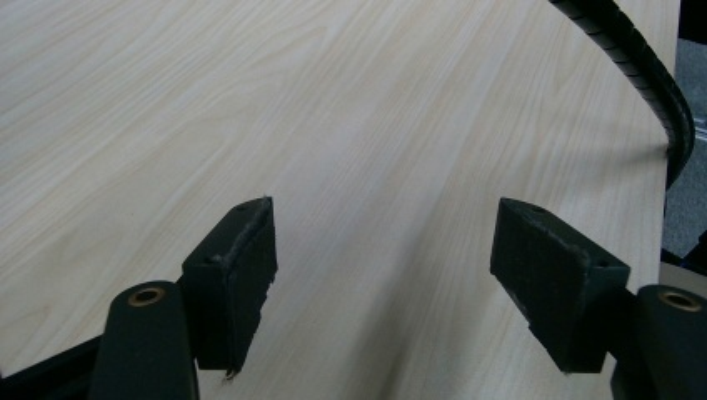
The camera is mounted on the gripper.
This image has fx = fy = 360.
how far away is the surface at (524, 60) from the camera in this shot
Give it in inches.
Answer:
9.7 in.
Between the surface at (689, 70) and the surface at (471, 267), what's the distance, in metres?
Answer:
1.442 m.
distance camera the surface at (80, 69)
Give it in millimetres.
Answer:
246 mm.
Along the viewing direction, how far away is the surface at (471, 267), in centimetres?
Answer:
16.7 cm.
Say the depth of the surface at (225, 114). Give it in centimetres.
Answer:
22.1 cm.
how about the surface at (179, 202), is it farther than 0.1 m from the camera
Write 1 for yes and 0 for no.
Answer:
1
